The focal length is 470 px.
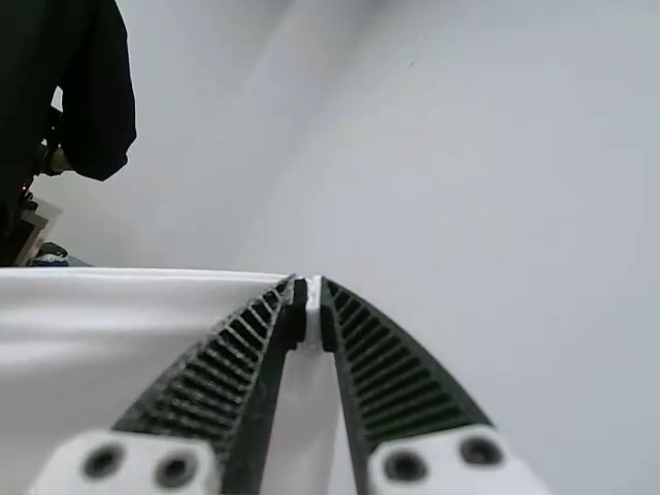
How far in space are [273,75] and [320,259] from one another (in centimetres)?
90.6

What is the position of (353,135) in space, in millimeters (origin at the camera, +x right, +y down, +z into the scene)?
(68, -246, 1102)

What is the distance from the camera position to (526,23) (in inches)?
32.37

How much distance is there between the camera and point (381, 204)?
0.895 metres

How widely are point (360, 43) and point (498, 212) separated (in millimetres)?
839

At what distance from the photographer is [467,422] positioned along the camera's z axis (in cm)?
8.5

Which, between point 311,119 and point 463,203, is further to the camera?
point 311,119

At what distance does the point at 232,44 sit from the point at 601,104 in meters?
1.280

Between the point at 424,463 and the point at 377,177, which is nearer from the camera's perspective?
the point at 424,463

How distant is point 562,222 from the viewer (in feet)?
1.910

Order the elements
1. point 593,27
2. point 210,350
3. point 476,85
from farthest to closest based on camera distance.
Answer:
point 476,85 → point 593,27 → point 210,350

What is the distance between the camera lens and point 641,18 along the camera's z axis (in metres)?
0.635

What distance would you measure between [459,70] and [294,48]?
2.840 ft

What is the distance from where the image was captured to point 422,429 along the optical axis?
85 millimetres

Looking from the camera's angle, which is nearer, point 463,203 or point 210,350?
point 210,350

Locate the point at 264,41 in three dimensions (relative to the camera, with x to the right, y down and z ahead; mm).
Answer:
(-207, -686, 1625)

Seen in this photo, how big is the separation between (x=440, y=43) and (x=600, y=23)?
367mm

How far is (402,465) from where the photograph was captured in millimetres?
77

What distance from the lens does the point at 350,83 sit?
125.0 cm

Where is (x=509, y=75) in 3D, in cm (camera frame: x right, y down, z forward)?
(31.1, -27.5, 78.8)

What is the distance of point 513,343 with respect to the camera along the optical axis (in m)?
0.559

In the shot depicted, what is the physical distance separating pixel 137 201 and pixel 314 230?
82.8 cm

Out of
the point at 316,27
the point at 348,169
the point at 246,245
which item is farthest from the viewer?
the point at 316,27
